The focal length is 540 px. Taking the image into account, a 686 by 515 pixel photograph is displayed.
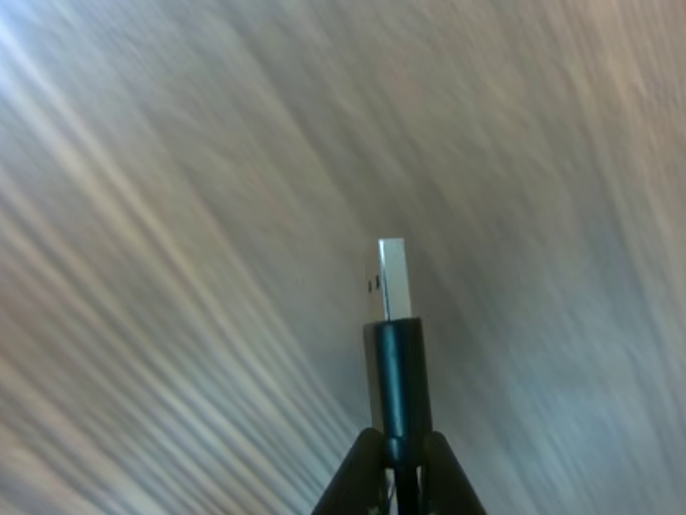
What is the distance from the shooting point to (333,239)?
0.18 m

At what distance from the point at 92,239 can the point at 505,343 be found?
0.487 feet

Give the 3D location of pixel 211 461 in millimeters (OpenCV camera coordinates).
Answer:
(-53, 84, 224)

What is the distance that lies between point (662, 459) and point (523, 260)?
13.3cm

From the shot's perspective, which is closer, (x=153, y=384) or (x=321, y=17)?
(x=321, y=17)

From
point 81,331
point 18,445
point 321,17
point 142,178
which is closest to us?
point 321,17

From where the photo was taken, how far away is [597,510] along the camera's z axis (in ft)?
0.80

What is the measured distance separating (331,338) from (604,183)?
11.0 centimetres

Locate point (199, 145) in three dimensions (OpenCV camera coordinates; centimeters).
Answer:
(-4.2, -3.4, 16.7)

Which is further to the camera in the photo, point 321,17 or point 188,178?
point 188,178

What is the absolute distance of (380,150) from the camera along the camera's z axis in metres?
0.17

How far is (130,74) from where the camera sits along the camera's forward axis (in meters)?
0.16

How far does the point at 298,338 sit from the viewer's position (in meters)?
0.20

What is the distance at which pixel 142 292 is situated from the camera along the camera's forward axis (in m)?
0.19

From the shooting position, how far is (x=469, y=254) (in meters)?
0.18

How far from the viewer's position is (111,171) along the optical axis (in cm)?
17.1

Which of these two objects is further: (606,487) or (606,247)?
(606,487)

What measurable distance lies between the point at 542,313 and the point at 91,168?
160 mm

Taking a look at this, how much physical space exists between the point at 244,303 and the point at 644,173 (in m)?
0.14

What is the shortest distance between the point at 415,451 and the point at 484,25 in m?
0.12

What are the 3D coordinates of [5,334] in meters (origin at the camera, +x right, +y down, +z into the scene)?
(-0.115, 0.027, 0.196)

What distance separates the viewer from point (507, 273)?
0.613 ft

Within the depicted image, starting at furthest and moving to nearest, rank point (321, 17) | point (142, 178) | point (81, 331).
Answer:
point (81, 331) → point (142, 178) → point (321, 17)
